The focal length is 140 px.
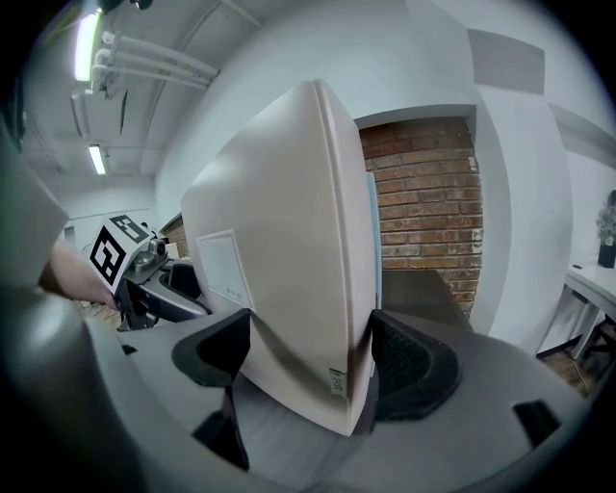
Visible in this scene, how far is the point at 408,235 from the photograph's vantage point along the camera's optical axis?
579mm

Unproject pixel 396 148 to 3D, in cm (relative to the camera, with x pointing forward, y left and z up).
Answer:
(53.3, -39.0, 41.8)

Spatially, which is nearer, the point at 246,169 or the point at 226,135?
the point at 246,169

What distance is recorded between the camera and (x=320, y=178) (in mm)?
44

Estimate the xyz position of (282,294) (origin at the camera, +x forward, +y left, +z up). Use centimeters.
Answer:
(6.4, 1.2, -2.4)

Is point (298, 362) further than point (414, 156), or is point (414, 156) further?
point (414, 156)

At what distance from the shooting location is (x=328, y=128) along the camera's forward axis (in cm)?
4.0

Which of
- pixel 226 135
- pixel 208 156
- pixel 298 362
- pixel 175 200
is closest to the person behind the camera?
pixel 298 362

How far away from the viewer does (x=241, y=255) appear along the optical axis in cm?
7.7

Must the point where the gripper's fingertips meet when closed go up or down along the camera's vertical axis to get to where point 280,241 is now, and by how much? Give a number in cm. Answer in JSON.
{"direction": "up", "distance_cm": 5.3}

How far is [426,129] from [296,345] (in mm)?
854

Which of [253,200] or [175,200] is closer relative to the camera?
[253,200]

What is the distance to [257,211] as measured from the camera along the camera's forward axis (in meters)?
0.062

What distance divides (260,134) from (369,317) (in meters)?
0.104

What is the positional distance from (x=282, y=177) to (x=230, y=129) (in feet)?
4.053

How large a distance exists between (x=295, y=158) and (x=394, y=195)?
680mm

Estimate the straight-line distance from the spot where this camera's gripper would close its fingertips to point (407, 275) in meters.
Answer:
0.617

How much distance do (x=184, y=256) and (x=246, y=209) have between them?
296.8cm

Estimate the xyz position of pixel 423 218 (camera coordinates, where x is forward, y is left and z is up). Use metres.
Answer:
(0.535, -0.499, 0.103)

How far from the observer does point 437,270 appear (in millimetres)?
532

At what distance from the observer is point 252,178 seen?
0.061 m

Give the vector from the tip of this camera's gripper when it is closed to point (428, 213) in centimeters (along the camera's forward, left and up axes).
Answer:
(41.5, -52.3, 17.6)

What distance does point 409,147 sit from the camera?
19.86 inches

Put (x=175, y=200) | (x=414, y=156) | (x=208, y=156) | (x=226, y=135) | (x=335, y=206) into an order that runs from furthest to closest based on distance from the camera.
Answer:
1. (x=175, y=200)
2. (x=208, y=156)
3. (x=226, y=135)
4. (x=414, y=156)
5. (x=335, y=206)

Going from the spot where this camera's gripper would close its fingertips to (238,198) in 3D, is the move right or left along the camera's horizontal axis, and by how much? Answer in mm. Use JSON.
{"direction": "left", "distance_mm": 30}

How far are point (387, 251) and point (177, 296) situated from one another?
2.383ft

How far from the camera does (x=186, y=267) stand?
0.194 metres
